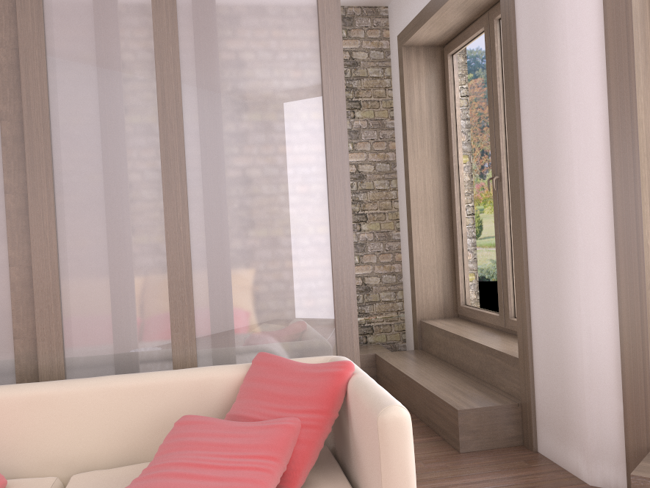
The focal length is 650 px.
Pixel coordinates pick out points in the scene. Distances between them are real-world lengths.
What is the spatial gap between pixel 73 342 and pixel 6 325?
286 mm

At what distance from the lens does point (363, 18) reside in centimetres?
577

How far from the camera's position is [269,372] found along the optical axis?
2.42 meters

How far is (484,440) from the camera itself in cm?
361

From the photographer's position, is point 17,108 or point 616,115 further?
point 616,115

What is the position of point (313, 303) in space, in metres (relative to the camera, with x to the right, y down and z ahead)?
(-0.05, 0.26, 2.84)

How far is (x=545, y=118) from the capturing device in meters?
3.25

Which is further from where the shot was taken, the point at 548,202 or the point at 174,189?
the point at 548,202

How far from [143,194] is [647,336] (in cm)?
226

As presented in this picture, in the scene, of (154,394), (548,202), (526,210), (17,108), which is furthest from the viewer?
(526,210)

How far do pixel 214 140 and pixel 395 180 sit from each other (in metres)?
3.27

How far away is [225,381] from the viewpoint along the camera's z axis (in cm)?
252

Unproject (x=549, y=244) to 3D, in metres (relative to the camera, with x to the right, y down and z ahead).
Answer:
(1.14, 0.00, 3.29)

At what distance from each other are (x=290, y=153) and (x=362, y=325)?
3207 millimetres

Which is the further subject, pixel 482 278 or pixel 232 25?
pixel 482 278

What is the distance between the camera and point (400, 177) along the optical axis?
18.8 feet

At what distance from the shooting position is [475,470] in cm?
332

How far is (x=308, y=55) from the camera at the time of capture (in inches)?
111

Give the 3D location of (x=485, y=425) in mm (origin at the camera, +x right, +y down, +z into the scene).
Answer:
(893, 1009, 3612)

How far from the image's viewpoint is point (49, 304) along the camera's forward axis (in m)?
2.68

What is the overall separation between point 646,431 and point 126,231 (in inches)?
95.1

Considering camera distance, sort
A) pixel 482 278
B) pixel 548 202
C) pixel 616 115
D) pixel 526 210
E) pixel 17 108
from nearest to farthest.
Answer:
pixel 17 108 < pixel 616 115 < pixel 548 202 < pixel 526 210 < pixel 482 278

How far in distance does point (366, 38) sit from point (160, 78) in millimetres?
3436
